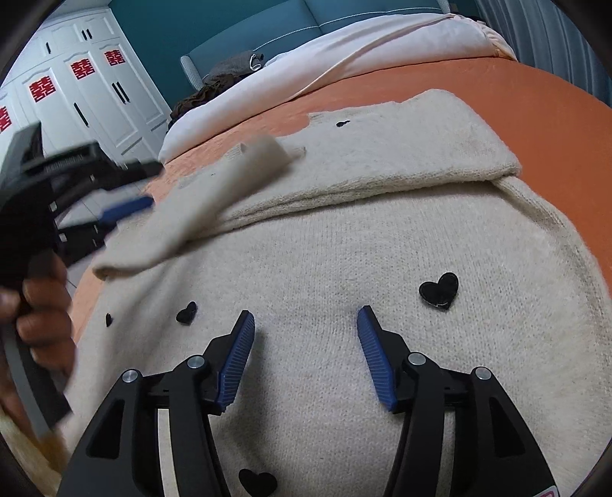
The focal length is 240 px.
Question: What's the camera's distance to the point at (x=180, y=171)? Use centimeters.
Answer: It's roughly 58.3 centimeters from the lens.

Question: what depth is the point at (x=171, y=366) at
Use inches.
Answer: The point at (x=171, y=366) sits about 5.4 inches away.

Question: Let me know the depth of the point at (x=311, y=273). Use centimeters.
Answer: 14.4 centimeters or so.

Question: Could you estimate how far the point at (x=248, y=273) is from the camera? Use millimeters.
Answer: It's about 168 millimeters away.

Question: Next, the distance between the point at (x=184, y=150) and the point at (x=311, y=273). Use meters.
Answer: approx 0.922 meters

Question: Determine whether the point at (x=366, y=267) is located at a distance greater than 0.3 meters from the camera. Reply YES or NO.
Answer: NO

